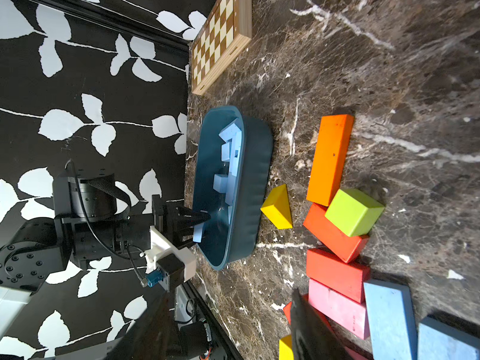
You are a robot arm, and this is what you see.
> Check whether the tray at (253, 175) sits less than 300 millimeters away from the jaw tips.
yes
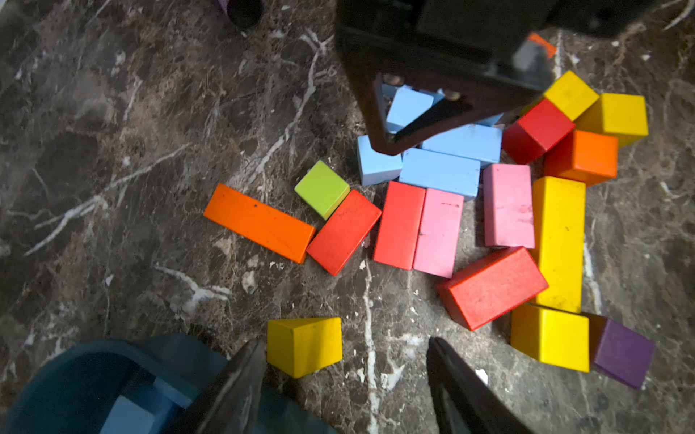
> Check whether the yellow triangular wedge at (304, 345) sits less than 200 millimeters away from the jaw tips.
yes
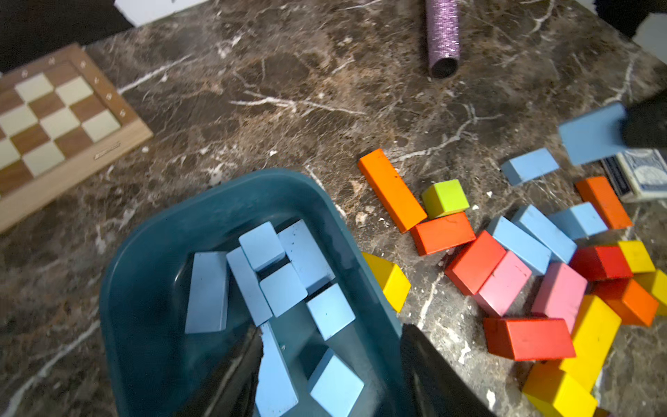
> Check whether the tray at (143, 288) sits less than 100 millimeters away from the jaw tips.
no
